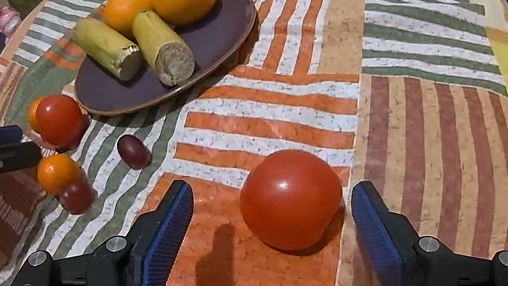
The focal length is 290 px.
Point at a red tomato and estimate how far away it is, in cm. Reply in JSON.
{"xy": [290, 197], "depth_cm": 12.3}
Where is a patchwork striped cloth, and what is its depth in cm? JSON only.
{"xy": [381, 61], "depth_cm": 21.3}
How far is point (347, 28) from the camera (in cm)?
23.2
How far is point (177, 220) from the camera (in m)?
0.095
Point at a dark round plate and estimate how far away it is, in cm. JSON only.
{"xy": [214, 38], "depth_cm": 26.0}
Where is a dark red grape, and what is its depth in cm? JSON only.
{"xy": [131, 148], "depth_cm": 18.0}
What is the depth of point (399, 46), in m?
0.223
